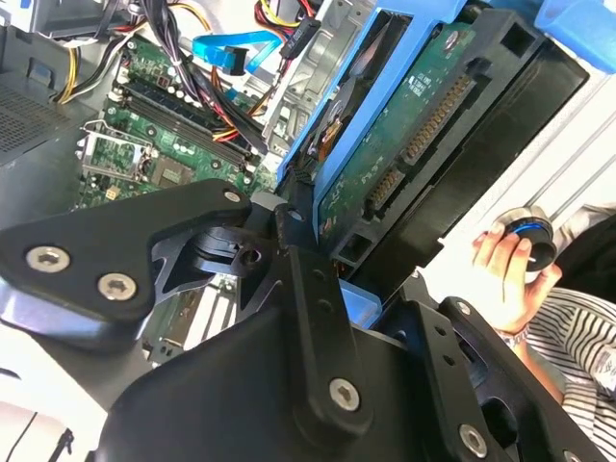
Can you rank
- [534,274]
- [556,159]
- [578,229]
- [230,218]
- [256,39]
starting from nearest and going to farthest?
[230,218], [256,39], [556,159], [534,274], [578,229]

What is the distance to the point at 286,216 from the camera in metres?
0.116

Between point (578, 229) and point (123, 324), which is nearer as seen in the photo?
point (123, 324)

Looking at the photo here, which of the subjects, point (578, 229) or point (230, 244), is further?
point (578, 229)

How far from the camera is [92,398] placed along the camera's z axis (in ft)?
0.186

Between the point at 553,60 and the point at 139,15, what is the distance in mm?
354

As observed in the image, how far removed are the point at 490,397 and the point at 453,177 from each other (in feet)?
0.189

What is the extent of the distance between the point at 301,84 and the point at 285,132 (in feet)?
0.162

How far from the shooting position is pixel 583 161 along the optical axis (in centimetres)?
42.8

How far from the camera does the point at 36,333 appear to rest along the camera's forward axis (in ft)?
0.197

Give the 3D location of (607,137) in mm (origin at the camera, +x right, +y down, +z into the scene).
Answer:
(330, -101, 413)

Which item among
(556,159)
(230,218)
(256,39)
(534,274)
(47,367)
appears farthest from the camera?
(534,274)

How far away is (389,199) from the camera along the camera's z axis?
0.107 metres

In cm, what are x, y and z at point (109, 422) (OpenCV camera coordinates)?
(-2.7, 2.6, 5.1)

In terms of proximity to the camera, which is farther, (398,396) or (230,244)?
(230,244)

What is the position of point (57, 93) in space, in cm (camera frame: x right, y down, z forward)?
(-25.7, -14.0, 39.0)

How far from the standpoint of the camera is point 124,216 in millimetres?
81

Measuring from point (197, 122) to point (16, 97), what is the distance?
166 millimetres

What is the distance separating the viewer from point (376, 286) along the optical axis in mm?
119

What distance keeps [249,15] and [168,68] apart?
9.3 cm

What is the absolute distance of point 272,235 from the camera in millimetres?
111

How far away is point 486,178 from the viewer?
99mm

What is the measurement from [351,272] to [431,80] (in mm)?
59
